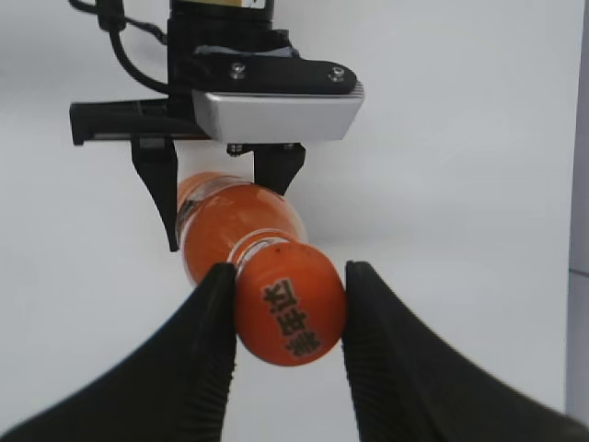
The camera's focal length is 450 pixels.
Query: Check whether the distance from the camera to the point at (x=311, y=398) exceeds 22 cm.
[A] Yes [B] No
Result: A
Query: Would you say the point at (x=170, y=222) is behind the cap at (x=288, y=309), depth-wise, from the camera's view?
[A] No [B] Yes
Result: B
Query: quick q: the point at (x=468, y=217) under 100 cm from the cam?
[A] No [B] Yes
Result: B
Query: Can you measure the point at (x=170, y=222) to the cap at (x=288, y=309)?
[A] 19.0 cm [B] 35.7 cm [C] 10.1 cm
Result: A
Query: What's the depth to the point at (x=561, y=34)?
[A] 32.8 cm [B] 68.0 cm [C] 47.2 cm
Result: C
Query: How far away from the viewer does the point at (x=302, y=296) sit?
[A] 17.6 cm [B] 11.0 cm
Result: B
